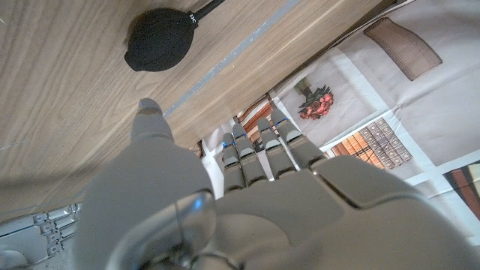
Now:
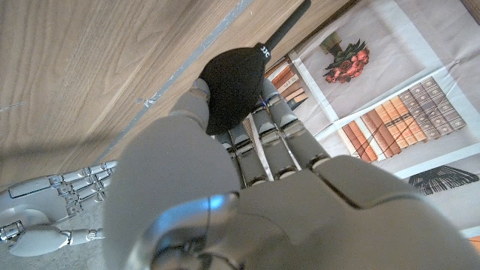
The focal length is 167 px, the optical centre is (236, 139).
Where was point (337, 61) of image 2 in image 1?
[308, 101]
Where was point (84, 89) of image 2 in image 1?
[83, 127]
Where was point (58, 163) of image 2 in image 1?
[43, 194]
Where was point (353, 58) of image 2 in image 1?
[321, 100]
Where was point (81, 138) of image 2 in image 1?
[71, 169]
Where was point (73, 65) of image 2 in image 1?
[77, 110]
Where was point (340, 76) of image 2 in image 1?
[311, 114]
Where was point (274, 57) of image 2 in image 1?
[257, 94]
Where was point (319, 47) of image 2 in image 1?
[294, 89]
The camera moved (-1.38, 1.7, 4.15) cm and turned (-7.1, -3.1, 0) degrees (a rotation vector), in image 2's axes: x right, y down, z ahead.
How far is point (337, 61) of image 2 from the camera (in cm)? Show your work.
In image 1: (308, 101)
Lens distortion: small, but non-square pixels can throw off triangulation
Estimated depth ≈ 40.1 cm
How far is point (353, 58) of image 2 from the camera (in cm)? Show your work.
In image 1: (321, 100)
Lens distortion: small, but non-square pixels can throw off triangulation
Estimated depth ≈ 38.3 cm
